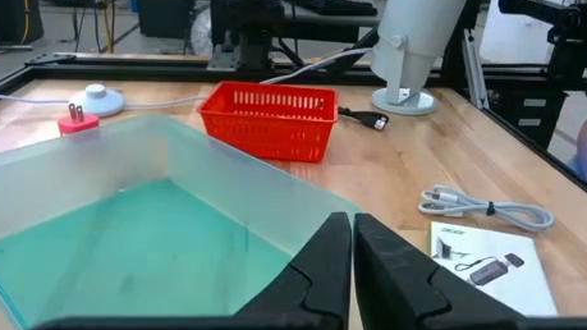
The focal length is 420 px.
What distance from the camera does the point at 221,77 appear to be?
2.332 ft

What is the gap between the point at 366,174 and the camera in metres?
0.463

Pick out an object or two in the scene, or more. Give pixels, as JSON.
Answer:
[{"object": "bin", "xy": [132, 233]}]

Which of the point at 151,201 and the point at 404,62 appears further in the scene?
the point at 404,62

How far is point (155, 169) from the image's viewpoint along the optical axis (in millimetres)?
421

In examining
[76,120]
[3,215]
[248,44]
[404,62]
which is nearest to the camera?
[3,215]

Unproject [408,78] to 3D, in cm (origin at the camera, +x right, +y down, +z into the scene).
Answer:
(17.4, -13.0, 61.3)

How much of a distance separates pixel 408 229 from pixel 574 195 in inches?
8.32

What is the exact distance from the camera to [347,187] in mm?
438

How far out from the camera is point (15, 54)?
2.990 m

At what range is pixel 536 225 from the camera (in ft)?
1.221

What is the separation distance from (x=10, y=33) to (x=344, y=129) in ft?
12.076

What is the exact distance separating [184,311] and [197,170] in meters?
0.144

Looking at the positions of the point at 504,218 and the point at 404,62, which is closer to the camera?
the point at 504,218

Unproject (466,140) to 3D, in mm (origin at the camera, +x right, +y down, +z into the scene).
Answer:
(234, -34, 548)

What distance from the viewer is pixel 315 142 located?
18.12 inches

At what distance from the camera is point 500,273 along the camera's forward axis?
1.033 ft

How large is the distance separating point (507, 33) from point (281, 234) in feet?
10.327
